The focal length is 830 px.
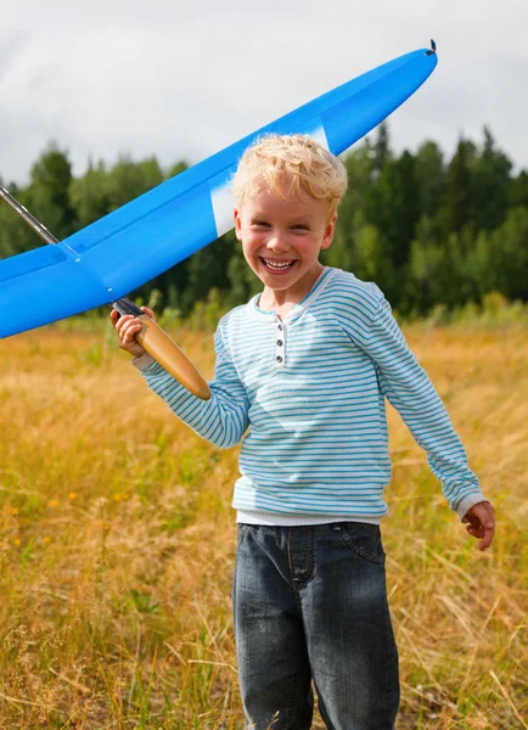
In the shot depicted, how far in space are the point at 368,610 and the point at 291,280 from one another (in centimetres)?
67

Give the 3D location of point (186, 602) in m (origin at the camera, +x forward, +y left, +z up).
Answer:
(2.44, 0.23, -0.70)

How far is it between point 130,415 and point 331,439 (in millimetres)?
2591

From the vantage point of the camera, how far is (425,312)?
31.1 metres

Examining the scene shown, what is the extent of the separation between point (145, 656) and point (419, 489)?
5.27 ft

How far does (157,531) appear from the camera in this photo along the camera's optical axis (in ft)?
9.87

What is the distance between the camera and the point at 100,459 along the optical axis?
3.54m

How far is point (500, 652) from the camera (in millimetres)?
2346

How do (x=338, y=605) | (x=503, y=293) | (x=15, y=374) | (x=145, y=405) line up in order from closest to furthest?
(x=338, y=605) → (x=145, y=405) → (x=15, y=374) → (x=503, y=293)

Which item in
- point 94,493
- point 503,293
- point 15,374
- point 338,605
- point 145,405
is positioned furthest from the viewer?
point 503,293

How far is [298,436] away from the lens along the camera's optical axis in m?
1.67

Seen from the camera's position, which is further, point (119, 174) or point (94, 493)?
point (119, 174)

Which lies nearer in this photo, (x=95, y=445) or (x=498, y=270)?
(x=95, y=445)

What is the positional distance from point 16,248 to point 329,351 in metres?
27.6

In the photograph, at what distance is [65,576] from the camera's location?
2.63 m

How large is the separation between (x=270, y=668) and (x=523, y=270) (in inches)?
1224

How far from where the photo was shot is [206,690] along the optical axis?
2.13 meters

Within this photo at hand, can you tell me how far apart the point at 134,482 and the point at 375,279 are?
2841cm

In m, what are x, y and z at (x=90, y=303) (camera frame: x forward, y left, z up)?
(1.67, 0.35, 0.12)

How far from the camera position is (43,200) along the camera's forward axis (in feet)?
88.0

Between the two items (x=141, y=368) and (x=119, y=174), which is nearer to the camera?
(x=141, y=368)

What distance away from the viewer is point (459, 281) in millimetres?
31172

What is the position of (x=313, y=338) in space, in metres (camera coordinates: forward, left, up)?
(1.69, -0.10, 0.05)
